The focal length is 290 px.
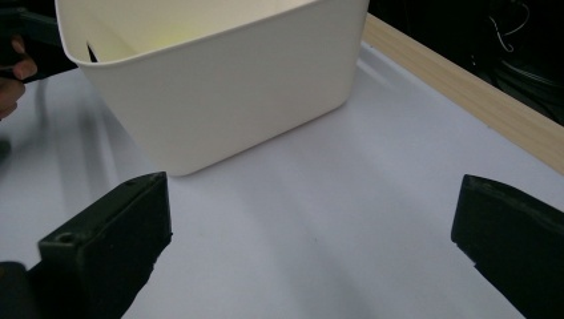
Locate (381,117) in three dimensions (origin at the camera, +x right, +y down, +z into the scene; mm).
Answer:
(119, -50, 345)

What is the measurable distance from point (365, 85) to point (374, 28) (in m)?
0.18

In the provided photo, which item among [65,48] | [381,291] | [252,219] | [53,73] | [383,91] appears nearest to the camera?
[65,48]

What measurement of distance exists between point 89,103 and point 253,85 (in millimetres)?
271

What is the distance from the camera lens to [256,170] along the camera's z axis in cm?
30.8

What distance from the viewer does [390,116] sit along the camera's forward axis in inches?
13.59

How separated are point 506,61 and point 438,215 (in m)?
1.43

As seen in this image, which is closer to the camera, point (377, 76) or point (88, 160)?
point (88, 160)

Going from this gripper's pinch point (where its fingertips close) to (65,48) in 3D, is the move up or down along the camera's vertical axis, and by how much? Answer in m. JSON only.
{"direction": "up", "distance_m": 0.083}

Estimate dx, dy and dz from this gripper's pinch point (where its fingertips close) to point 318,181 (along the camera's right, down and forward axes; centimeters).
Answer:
(2.9, 1.6, 18.4)

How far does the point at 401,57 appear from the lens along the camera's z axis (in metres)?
0.45

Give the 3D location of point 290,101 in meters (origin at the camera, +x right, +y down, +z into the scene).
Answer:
(0.009, -0.058, 0.293)

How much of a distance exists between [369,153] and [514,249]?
25.2 cm

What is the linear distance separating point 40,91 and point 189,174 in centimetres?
28.7

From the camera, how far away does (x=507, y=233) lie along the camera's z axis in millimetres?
67

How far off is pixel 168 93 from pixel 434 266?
254 millimetres

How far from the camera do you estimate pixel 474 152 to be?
30.7 cm

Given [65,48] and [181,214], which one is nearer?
[65,48]

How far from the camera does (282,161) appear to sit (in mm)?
313

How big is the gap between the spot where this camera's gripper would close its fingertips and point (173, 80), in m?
0.14

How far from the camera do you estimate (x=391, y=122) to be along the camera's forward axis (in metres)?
0.34

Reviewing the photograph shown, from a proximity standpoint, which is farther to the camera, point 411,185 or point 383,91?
point 383,91

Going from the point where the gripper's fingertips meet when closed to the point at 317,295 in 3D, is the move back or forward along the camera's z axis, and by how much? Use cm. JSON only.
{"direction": "forward", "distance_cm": 11.7}

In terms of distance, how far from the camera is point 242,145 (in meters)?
0.31

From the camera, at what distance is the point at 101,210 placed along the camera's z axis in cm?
6.7

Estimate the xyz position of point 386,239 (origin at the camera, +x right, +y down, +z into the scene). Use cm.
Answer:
(9.3, 7.1, 25.5)

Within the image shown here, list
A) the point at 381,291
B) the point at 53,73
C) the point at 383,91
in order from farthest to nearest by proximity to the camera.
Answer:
the point at 53,73 → the point at 383,91 → the point at 381,291
